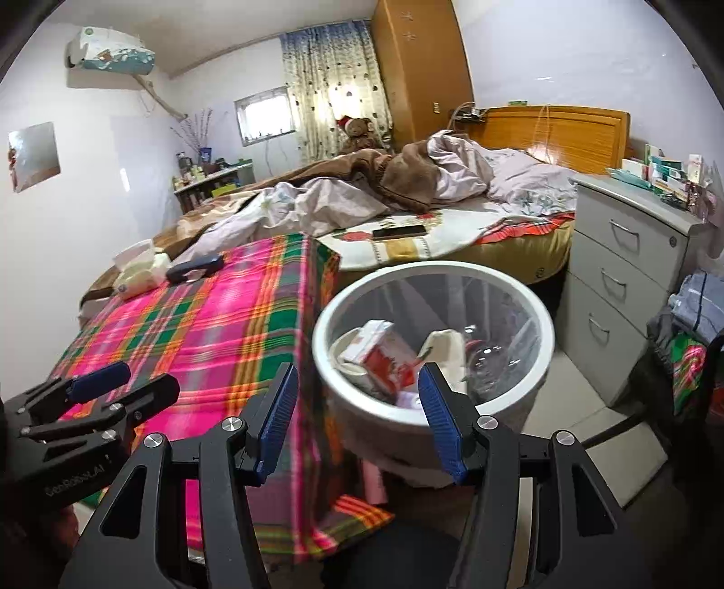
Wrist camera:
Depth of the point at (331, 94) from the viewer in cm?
212.1
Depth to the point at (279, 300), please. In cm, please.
35.6
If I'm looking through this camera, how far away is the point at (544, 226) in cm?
66.7
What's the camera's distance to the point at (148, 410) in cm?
10.6
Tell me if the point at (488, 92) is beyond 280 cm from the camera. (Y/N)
N
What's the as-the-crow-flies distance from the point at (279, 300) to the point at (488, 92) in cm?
200.8
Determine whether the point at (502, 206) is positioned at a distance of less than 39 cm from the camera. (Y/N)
N
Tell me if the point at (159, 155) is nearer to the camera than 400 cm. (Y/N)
Y
